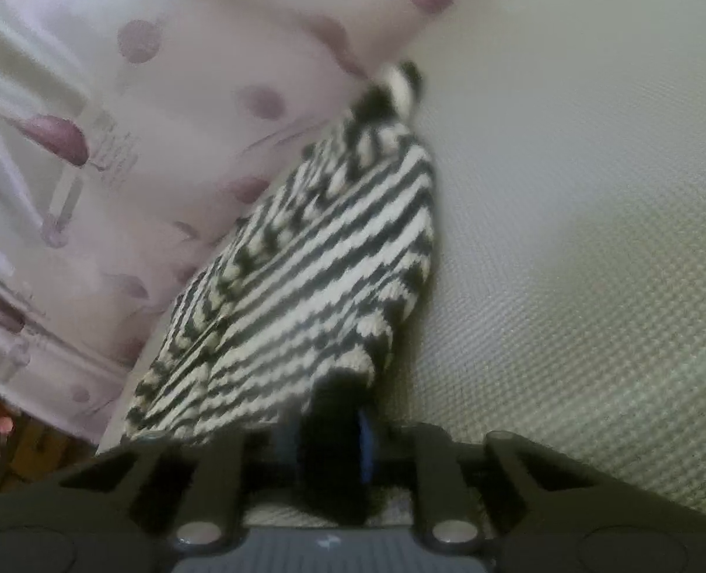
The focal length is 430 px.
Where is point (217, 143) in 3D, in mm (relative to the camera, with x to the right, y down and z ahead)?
(-226, -245, 686)

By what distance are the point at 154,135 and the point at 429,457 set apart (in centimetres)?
72.9

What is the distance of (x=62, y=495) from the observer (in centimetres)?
5.4

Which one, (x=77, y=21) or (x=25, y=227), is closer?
(x=77, y=21)

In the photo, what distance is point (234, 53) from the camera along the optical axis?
59.1 cm

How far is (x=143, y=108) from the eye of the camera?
622mm

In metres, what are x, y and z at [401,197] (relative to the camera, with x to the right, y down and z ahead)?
(0.029, -0.053, 0.256)

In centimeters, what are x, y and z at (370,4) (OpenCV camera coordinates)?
(3.0, -40.2, 52.7)

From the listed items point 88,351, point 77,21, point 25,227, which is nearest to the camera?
point 77,21

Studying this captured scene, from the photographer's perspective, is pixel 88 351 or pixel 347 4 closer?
pixel 347 4

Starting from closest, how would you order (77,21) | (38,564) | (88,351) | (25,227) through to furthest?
(38,564) < (77,21) < (25,227) < (88,351)

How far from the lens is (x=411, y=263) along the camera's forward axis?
198 millimetres

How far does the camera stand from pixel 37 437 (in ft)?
3.397

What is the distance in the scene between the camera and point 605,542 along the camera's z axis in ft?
0.156

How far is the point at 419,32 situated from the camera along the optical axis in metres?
0.560

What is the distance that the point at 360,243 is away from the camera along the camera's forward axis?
10.44 inches

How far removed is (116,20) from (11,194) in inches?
18.34

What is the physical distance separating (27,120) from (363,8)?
1.905 ft

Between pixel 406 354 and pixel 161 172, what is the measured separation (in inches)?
26.09

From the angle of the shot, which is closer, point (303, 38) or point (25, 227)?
point (303, 38)

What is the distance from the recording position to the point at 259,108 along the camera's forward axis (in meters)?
0.657

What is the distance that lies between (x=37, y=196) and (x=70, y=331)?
35.2 centimetres

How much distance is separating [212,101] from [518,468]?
707 millimetres
